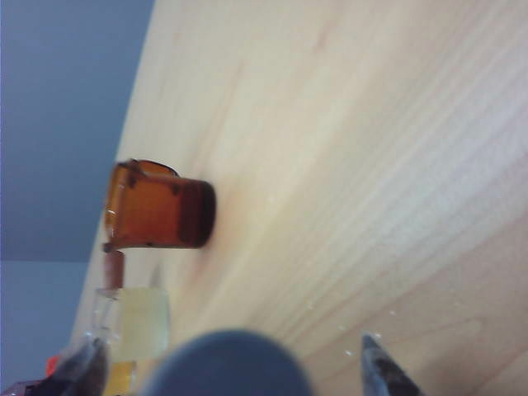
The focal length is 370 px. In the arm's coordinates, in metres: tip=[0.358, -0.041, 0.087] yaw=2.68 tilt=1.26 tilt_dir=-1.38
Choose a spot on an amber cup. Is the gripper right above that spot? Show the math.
Amber cup: at (157, 208)
Spot straight below the gripper: (386, 340)
Gap right in the picture ≈ -0.138 m
Gap up in the picture ≈ 0.069 m
Picture right, in the arm's axes = (cos(yaw), sin(yaw)) = (cos(2.68), sin(2.68)) = (-0.895, 0.445)
Picture up, in the arm's axes = (-sin(yaw), cos(yaw)) = (-0.445, -0.895)
Move = gap right · picture right + gap up · picture up = -0.138 · (-0.895, 0.445) + 0.069 · (-0.445, -0.895) = (0.093, -0.123) m
Goal = tip + move = (0.358, -0.041) + (0.093, -0.123) = (0.451, -0.164) m
Length of the move = √(0.093² + (-0.123)²) = 0.154 m
Lined up (within 0.02 m)? 0.154 ≥ 0.02, so no
